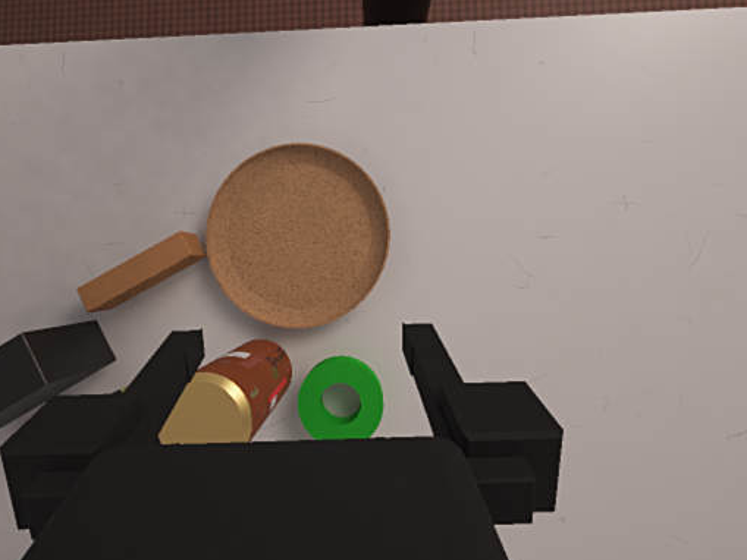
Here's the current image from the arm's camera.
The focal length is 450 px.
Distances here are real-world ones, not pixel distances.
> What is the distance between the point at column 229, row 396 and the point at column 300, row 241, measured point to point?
roughly 16.1cm
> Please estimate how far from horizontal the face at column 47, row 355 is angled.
roughly 90 degrees
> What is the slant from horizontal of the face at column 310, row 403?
roughly 0 degrees
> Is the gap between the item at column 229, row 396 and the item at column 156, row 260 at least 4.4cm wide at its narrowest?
yes
